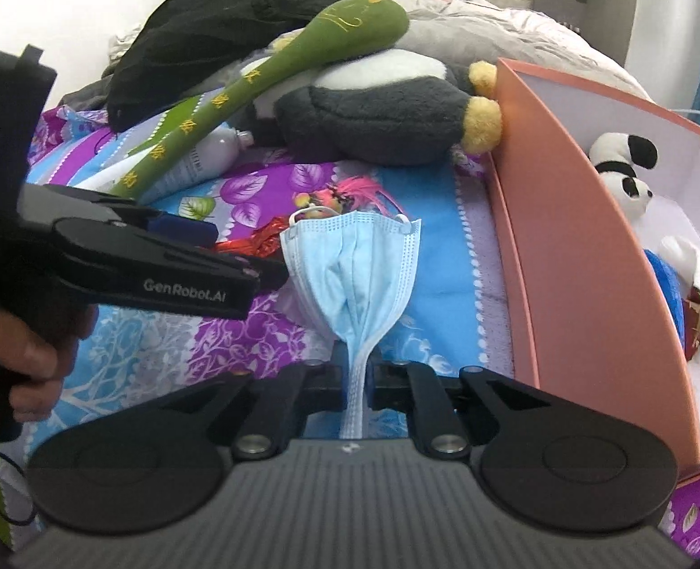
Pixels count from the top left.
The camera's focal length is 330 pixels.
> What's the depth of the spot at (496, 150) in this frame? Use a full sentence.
Measured from the camera, the spot at (496, 150) is 249 mm away.
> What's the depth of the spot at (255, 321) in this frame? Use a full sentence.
Measured from the camera, the spot at (255, 321) is 208 mm away.
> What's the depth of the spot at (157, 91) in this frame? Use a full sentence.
Measured from the camera, the spot at (157, 91) is 426 mm away.
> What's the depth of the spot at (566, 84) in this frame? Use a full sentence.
Measured from the camera, the spot at (566, 84) is 233 mm away.
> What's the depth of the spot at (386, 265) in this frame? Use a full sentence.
Measured from the camera, the spot at (386, 265) is 160 mm away.
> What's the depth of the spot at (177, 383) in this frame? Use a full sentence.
Measured from the camera, the spot at (177, 383) is 184 mm away.
